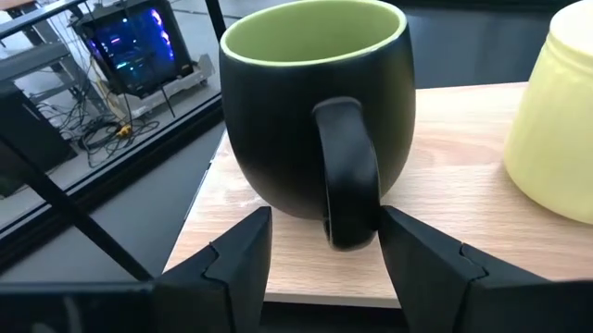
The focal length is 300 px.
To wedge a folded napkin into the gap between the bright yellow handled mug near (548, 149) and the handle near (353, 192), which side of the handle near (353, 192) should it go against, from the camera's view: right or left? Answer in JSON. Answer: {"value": "right"}
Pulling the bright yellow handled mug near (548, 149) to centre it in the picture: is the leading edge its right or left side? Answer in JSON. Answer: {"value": "left"}
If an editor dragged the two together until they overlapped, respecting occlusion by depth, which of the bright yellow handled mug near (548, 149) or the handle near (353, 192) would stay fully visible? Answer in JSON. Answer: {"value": "the handle"}
